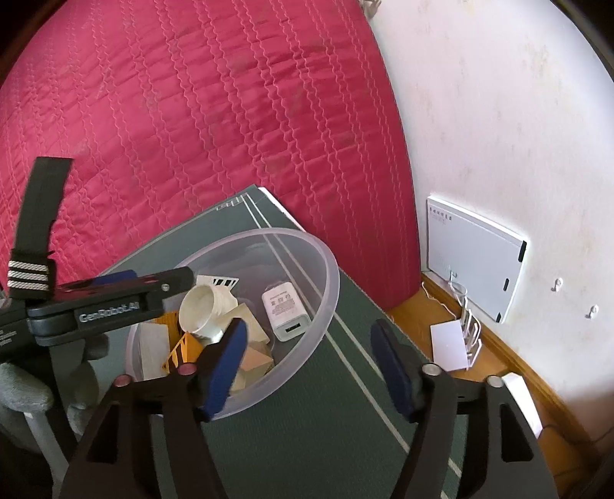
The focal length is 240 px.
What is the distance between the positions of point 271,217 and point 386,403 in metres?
0.333

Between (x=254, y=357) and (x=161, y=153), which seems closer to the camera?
(x=254, y=357)

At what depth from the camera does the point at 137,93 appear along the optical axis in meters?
0.363

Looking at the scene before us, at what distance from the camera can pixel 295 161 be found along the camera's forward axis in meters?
0.594

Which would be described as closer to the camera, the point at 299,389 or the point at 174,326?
the point at 299,389

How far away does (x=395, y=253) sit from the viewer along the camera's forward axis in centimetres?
86.3

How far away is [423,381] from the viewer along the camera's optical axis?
6.8cm

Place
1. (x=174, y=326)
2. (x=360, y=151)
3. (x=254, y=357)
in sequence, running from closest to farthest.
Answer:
(x=254, y=357) < (x=174, y=326) < (x=360, y=151)

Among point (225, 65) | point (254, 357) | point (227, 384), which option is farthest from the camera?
point (225, 65)

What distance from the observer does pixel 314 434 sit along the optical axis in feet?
0.390

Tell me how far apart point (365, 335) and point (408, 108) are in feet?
2.401

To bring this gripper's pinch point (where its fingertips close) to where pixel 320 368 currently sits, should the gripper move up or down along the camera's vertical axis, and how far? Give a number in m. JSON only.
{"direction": "down", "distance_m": 0.041}

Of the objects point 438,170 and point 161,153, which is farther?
point 438,170

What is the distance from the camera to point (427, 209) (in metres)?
0.775

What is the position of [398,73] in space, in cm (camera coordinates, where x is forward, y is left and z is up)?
(52.0, -28.0, 57.6)

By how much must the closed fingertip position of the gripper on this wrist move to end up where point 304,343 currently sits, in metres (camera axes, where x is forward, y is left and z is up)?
(0.010, 0.003, -0.014)

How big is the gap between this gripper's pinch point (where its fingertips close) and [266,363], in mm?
50

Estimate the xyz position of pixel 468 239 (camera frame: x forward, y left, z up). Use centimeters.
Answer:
(63.0, -51.2, 6.7)

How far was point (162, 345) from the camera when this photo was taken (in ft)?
0.581

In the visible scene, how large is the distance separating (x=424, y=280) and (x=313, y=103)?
85.4 centimetres

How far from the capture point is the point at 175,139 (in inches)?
18.23

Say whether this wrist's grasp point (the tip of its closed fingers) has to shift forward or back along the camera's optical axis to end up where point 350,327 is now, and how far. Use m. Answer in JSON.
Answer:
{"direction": "forward", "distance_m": 0.051}

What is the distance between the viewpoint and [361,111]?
1.897ft

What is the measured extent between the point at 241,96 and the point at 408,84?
490mm

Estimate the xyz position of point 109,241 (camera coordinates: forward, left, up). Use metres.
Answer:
(0.497, 0.560, 0.053)

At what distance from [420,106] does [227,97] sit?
54.6 centimetres

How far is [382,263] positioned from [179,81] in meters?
0.877
